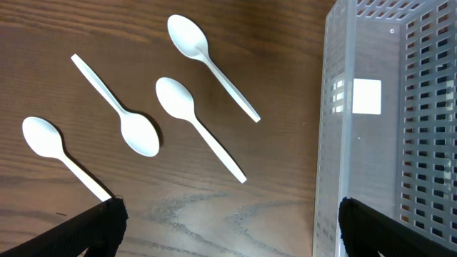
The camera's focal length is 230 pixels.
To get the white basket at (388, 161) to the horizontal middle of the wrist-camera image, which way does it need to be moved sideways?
Left.
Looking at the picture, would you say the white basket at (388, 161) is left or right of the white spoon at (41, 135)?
Right.
